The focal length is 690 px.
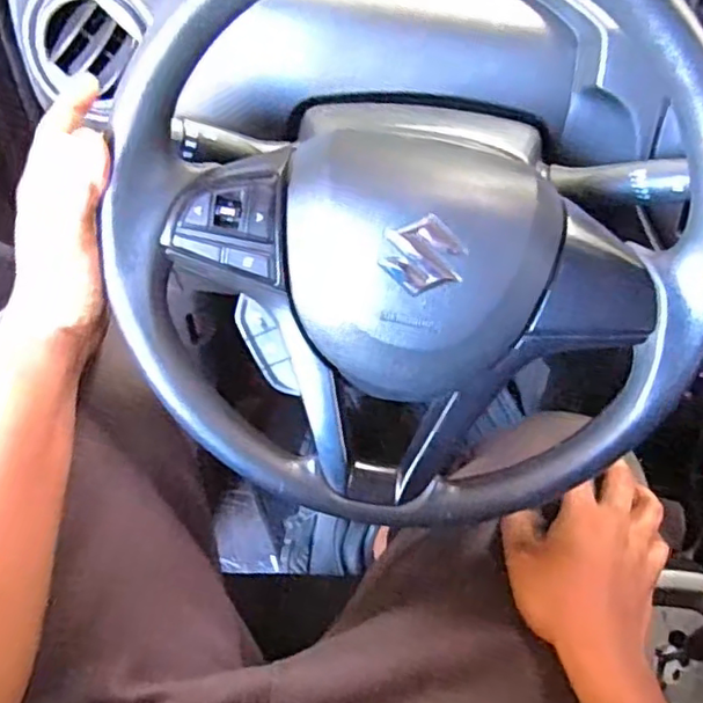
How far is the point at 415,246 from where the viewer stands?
1.256 ft

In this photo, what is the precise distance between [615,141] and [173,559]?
0.430 m

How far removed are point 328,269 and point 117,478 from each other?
205 mm

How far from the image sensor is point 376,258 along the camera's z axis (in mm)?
389

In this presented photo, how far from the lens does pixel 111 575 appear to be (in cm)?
43.7

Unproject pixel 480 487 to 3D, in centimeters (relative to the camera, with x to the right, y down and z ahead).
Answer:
(8.6, 9.0, 45.1)

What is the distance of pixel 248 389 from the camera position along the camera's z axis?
0.441 metres

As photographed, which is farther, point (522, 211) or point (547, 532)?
point (547, 532)

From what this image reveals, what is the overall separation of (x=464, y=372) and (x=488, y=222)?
9.2cm

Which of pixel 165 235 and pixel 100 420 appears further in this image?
pixel 100 420

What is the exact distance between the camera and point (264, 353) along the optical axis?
439 millimetres

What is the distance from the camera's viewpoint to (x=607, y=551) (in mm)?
480

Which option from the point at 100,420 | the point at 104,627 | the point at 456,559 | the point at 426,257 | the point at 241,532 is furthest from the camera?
the point at 241,532

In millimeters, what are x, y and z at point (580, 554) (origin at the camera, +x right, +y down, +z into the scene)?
(164, 145, 481)

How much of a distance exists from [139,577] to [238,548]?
0.624m

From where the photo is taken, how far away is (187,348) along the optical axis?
427 millimetres

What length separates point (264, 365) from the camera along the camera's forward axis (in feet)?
1.446

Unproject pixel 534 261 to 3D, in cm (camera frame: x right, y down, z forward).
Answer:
(10.8, -5.3, 39.9)

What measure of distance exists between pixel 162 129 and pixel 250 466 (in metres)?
0.208

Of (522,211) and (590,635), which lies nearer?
(522,211)

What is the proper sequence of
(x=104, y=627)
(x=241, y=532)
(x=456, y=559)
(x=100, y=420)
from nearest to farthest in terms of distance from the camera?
(x=104, y=627), (x=100, y=420), (x=456, y=559), (x=241, y=532)

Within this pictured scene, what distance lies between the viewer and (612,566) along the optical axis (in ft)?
1.563

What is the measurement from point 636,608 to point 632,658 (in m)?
0.040
